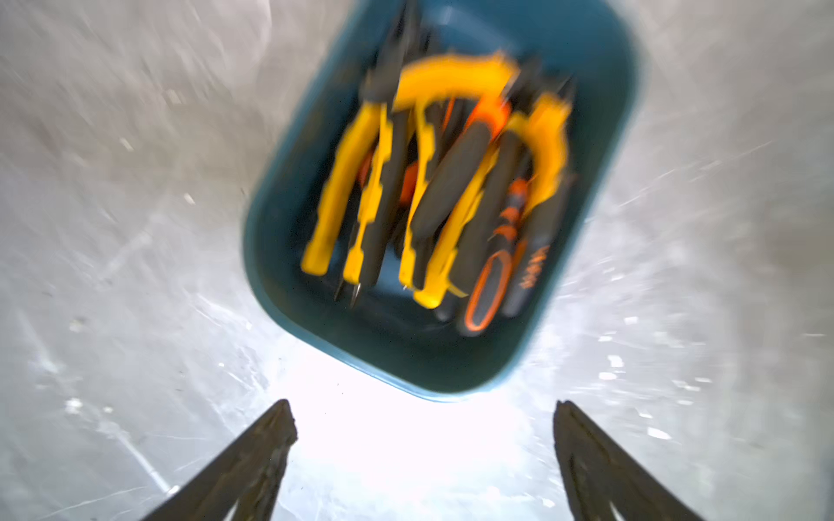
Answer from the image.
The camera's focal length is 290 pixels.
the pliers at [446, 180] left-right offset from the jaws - right by 1.4 centimeters
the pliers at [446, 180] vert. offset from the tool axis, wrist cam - up by 5.0 centimeters
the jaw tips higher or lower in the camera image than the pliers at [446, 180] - lower
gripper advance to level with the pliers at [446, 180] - 9.2 centimeters
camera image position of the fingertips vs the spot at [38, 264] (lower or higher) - lower
